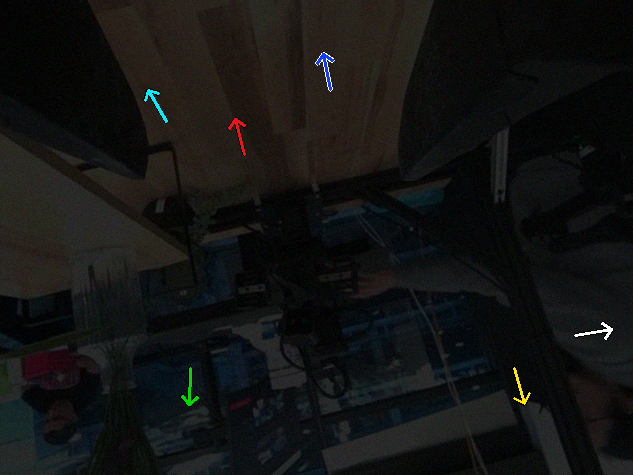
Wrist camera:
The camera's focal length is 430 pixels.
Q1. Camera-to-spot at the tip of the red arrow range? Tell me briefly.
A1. It's roughly 20 inches from the lens.

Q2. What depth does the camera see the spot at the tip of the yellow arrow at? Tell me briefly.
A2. 132 inches or so.

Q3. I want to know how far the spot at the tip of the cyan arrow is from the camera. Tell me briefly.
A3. That's 16 inches.

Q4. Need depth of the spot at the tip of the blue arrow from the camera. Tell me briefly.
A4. The depth is 17 inches.

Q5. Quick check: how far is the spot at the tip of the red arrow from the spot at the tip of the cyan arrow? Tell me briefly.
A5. 4 inches or so.

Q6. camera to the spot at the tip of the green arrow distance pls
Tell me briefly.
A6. That's 138 inches.

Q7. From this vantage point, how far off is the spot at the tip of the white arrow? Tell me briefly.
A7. Estimated at 36 inches.

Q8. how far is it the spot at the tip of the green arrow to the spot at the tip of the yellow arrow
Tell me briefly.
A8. Straight line: 106 inches.

